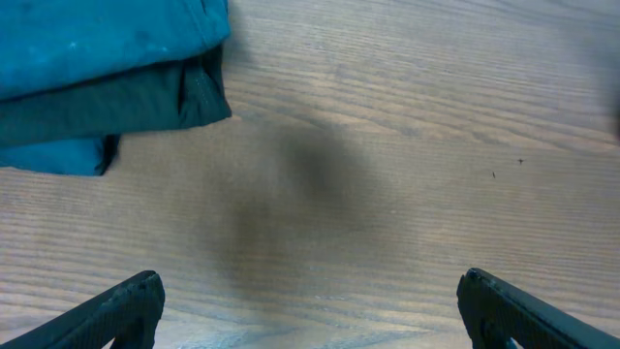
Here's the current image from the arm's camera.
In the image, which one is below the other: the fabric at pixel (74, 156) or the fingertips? the fingertips
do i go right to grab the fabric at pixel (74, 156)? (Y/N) N
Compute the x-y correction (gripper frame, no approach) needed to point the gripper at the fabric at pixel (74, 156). left by 185 mm, then down by 22 mm
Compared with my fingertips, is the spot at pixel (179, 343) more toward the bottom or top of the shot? bottom
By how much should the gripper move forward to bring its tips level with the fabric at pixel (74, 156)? about 152 mm
